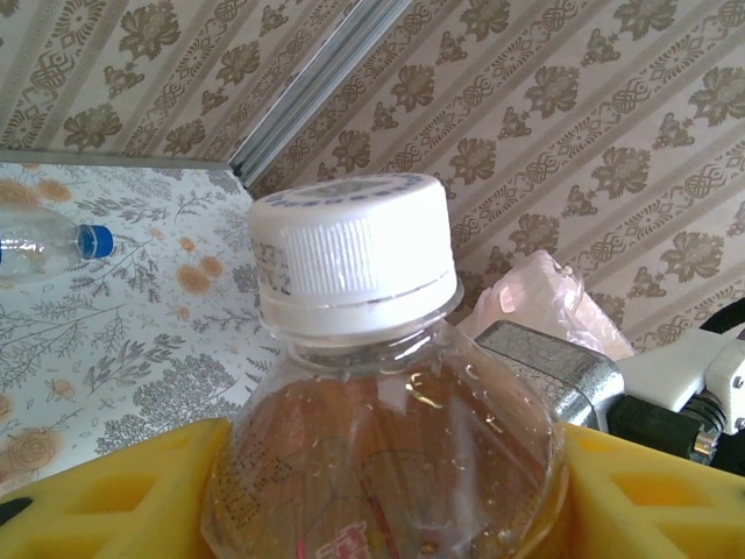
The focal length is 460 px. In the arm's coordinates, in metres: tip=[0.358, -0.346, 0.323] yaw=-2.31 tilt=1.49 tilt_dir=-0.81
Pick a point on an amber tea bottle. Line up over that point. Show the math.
Amber tea bottle: at (387, 443)
Spot straight below the gripper: (385, 446)
Offset right in the image ≈ -0.011 m
Offset up in the image ≈ -0.013 m
Image right, in the arm's axes = (cos(yaw), sin(yaw)) = (cos(-2.31), sin(-2.31)) = (-0.674, -0.739)
Image up, in the arm's axes = (-sin(yaw), cos(yaw)) = (0.739, -0.674)
Move = offset right × image right + offset up × image up = -0.011 × (-0.674, -0.739) + (-0.013) × (0.739, -0.674) = (-0.002, 0.017) m
Goal = tip + move = (0.358, -0.346) + (-0.002, 0.017) = (0.356, -0.329) m
Length of the move = √((-0.002)² + 0.017²) = 0.017 m
Lined up before moving (within 0.02 m)? 0.017 < 0.02, so yes
